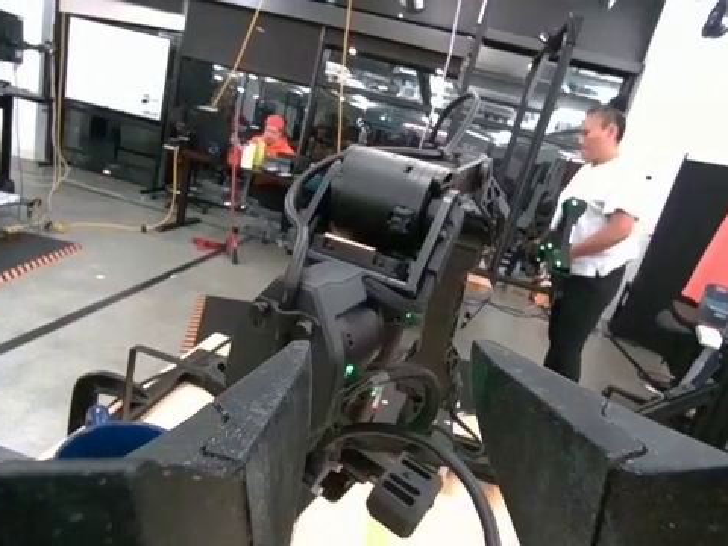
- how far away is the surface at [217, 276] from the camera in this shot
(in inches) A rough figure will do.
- Roughly 155 inches.
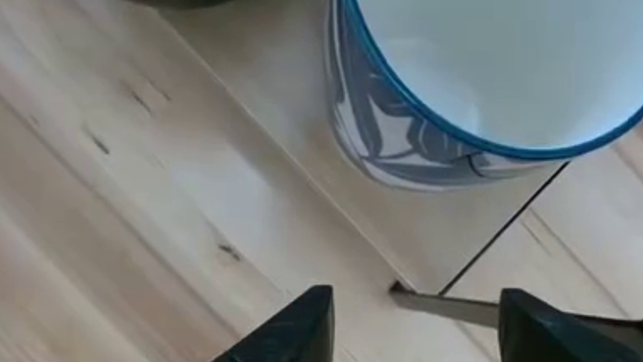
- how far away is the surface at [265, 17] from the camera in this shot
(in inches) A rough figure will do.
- Roughly 9 inches.
